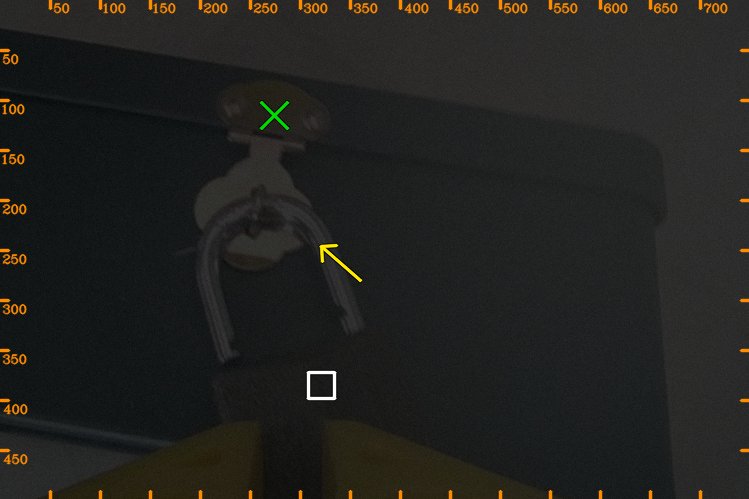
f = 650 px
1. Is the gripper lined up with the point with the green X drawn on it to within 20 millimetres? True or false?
false
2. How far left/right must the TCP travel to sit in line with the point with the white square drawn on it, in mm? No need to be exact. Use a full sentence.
The horizontal offset in the image from the tool tip to the point with the white square drawn on it is 5 millimetres right.
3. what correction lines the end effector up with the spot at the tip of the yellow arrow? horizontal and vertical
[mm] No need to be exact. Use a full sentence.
To center the spot at the tip of the yellow arrow on the tool axis, the gripper moves 5 millimetres right and 14 millimetres up.
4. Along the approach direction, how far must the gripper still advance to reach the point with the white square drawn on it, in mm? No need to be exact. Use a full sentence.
Along the tool axis, the point with the white square drawn on it sits beyond the tool tip by 14 millimetres.
